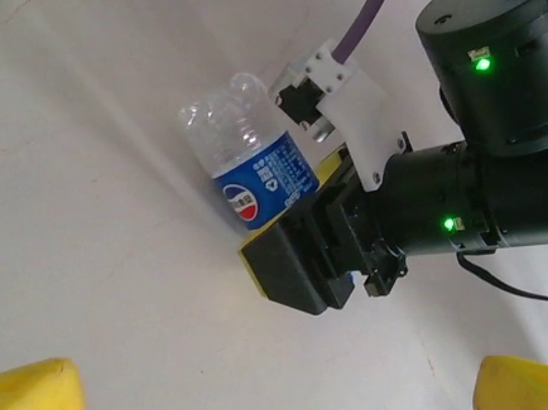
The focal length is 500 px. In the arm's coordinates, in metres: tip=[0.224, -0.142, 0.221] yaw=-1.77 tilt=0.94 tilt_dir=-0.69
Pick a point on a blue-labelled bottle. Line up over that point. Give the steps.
Blue-labelled bottle: at (262, 173)
Going straight down, the gripper lands at: (63, 380)
Offset right in the image ≈ 0.088 m
Offset up in the image ≈ 0.118 m
Image right, in the arm's axes = (cos(yaw), sin(yaw)) = (cos(-1.77), sin(-1.77)) = (-0.198, -0.980)
Image up, in the arm's axes = (-sin(yaw), cos(yaw)) = (0.980, -0.198)
Move = offset right × image right + offset up × image up = 0.088 × (-0.198, -0.980) + 0.118 × (0.980, -0.198) = (0.098, -0.110) m
Target = tip + move = (0.224, -0.142) + (0.098, -0.110) = (0.322, -0.252) m
Length of the move = √(0.098² + (-0.110)²) = 0.147 m
Already lined up (within 0.02 m)? 0.147 ≥ 0.02, so no
